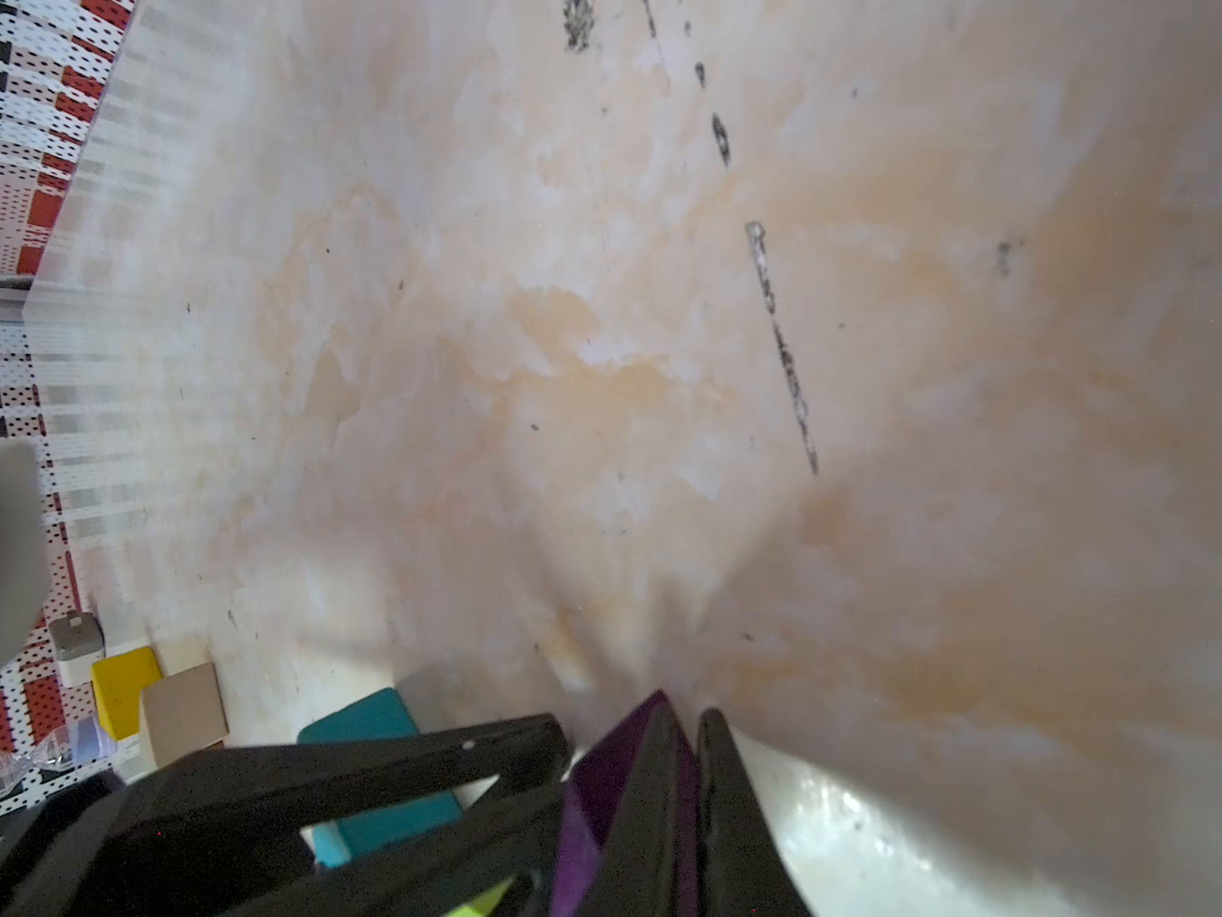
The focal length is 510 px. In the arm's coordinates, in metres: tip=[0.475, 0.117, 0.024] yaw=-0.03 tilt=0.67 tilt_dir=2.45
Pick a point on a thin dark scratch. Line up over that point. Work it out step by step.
Thin dark scratch: pixel (754, 227)
Going straight down, the gripper lands at: (711, 710)
Error right in the image ~ 0.010 m
Error up in the image ~ 0.088 m
Image right, in the arm's axes = (cos(yaw), sin(yaw)) = (cos(-0.03), sin(-0.03)) = (1.000, -0.030)
Image up, in the arm's axes = (-sin(yaw), cos(yaw)) = (0.030, 1.000)
Move = error right * image right + error up * image up = 0.010 * (1.000, -0.030) + 0.088 * (0.030, 1.000) = (0.013, 0.088) m
Goal = tip + move = (0.475, 0.117) + (0.013, 0.088) = (0.488, 0.205) m
Length of the move = sqrt(0.013**2 + 0.088**2) = 0.089 m
Lined up already (within 0.02 m)? 0.089 >= 0.02, so no
